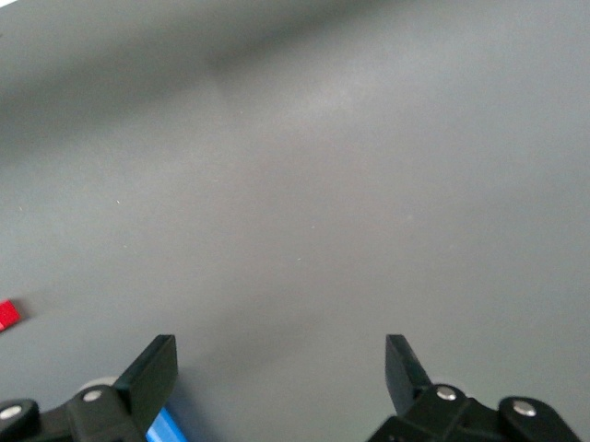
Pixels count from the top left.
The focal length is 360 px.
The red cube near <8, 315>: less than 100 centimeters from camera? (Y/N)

Y

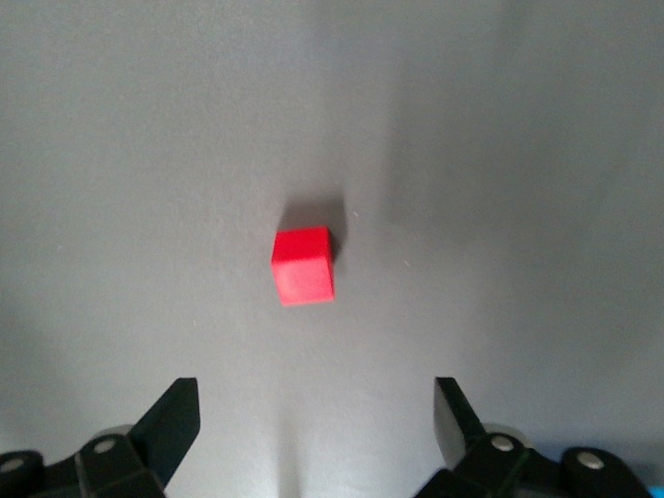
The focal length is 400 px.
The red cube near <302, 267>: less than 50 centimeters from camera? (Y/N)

Y

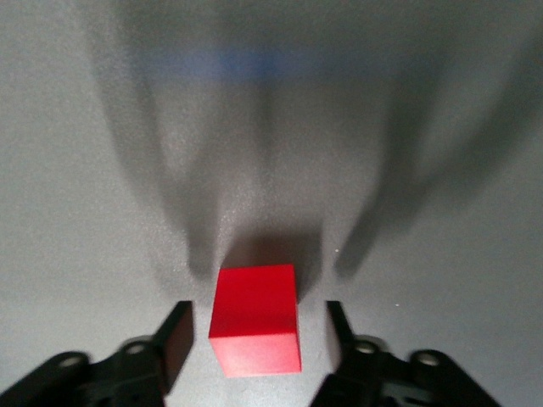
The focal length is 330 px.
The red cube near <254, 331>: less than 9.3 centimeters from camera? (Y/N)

N

